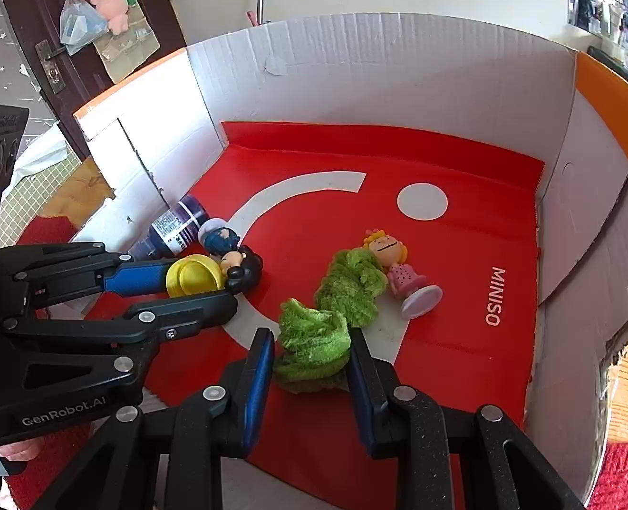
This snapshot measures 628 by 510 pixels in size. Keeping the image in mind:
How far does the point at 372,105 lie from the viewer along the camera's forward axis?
0.565 ft

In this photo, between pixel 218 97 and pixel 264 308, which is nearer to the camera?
pixel 264 308

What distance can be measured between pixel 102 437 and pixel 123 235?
0.560 ft

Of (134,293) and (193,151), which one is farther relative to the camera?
(193,151)

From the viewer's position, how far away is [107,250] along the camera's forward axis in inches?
6.79

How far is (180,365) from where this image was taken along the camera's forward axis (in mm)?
130

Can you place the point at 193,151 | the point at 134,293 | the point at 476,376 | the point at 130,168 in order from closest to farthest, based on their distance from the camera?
the point at 476,376 → the point at 134,293 → the point at 130,168 → the point at 193,151

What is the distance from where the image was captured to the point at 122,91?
14.6 cm

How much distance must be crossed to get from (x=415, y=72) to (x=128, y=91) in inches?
7.40

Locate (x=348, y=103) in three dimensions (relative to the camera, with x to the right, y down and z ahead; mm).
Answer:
(24, -102, 178)

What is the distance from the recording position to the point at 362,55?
148 mm

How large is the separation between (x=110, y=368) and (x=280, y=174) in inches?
6.85

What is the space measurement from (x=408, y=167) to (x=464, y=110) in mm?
57

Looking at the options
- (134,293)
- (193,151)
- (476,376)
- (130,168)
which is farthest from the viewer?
(193,151)

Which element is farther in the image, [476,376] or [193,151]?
[193,151]

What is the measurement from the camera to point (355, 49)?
0.479ft

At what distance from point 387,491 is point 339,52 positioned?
8.89 inches

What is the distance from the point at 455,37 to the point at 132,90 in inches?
8.14

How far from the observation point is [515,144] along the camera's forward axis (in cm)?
13.9

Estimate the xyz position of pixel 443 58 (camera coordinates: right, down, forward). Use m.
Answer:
(0.073, -0.111, 0.126)

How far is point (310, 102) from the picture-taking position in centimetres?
18.9

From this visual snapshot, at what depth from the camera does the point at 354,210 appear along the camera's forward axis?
176 millimetres

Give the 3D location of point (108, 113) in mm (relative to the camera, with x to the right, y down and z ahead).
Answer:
(-136, -96, 143)
